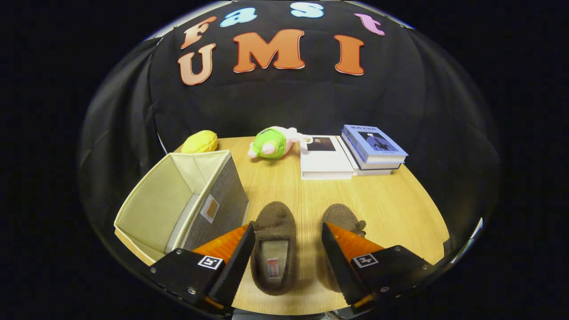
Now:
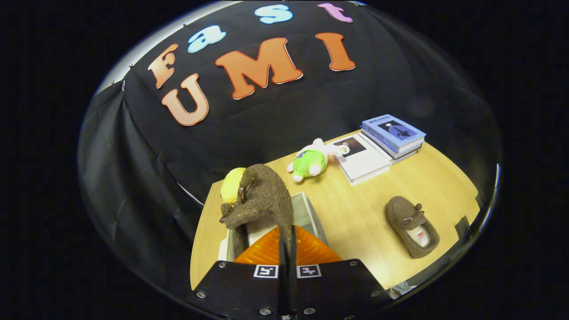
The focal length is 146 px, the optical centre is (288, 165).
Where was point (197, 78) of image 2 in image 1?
[213, 47]
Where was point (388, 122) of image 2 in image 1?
[371, 133]
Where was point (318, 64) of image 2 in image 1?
[324, 61]
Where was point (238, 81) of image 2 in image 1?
[244, 57]
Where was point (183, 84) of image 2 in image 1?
[200, 50]
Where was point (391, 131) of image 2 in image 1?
[369, 140]
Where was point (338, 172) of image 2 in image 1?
[297, 163]
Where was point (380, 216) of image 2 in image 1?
[314, 220]
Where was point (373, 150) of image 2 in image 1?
[342, 153]
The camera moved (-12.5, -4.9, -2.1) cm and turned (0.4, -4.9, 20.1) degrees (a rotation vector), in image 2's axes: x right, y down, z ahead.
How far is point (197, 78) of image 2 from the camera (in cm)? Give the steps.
Match in image 1: (213, 47)
Lens distortion: too large to triangulate
Depth ≈ 48.0 cm
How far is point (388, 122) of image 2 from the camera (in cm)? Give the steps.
Match in image 1: (371, 133)
Lens distortion: too large to triangulate
Depth ≈ 49.4 cm
